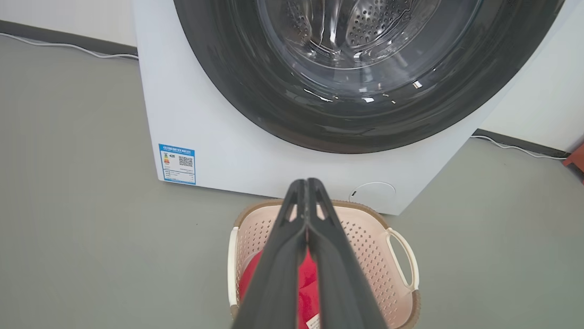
| distance between the basket at <367, 241> and the surface at <216, 238> (centimeters) | 30.4 |
| the basket at <367, 241> depth (from camera) (centimeters) | 51.9 |
| direct distance the surface at <73, 7>–the surface at <71, 146> (centimeters) | 51.4 |
| depth at the surface at <73, 7> (centimeters) | 79.5 |
| the surface at <216, 238> distance from viewpoint (centimeters) | 54.3 |
| the surface at <424, 131> depth (centimeters) | 41.6 |
| which farther the surface at <515, 207> vs the surface at <71, 146> | surface at <515, 207> |
| camera depth of the surface at <118, 73> (centimeters) | 84.1 |
